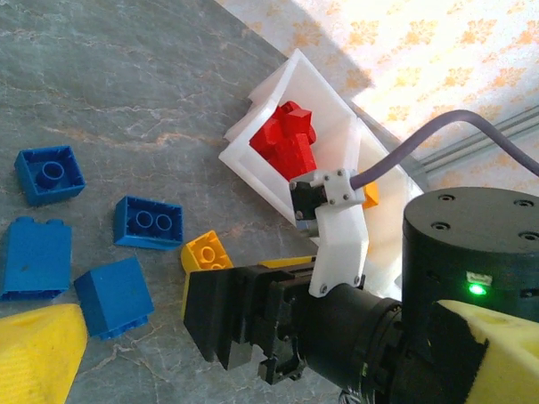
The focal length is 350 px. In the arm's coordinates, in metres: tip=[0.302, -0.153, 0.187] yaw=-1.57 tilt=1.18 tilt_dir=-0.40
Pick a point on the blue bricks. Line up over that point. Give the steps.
Blue bricks: at (150, 222)
Spot straight below the gripper: (51, 370)
Gap right in the picture ≈ 0.035 m
Gap up in the picture ≈ 0.100 m
Picture right, in the arm's axes = (cos(yaw), sin(yaw)) = (cos(-1.57), sin(-1.57)) = (0.001, -1.000)
Picture up, in the arm's axes = (-sin(yaw), cos(yaw)) = (1.000, 0.001)
Move = gap right × picture right + gap up × picture up = 0.035 × (0.001, -1.000) + 0.100 × (1.000, 0.001) = (0.100, -0.035) m
Target = tip + move = (0.302, -0.153) + (0.100, -0.035) = (0.402, -0.188) m
Distance to move = √(0.100² + (-0.035)²) = 0.106 m
Lined up before the move (within 0.02 m)? 0.106 ≥ 0.02, so no
